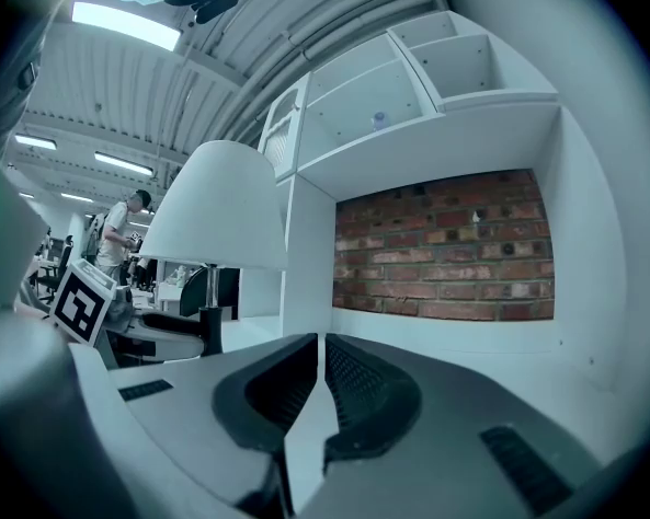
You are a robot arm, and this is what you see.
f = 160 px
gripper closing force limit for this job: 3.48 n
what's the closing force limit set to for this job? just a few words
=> 3.48 n
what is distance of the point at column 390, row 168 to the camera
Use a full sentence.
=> The range from the camera to the point at column 390, row 168 is 41.4 cm.
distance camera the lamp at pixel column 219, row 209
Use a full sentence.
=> The camera is separated from the lamp at pixel column 219, row 209 by 15.3 cm.
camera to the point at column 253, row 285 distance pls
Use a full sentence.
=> The point at column 253, row 285 lies at roughly 62.8 cm from the camera.
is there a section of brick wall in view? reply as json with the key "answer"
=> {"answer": "yes"}
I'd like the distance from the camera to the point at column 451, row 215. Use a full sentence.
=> The estimated depth of the point at column 451, row 215 from the camera is 44.6 cm.
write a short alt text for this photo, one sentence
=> a gripper's view of a table lamp beside a shelving unit, with people in a large room behind.
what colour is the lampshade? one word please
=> white
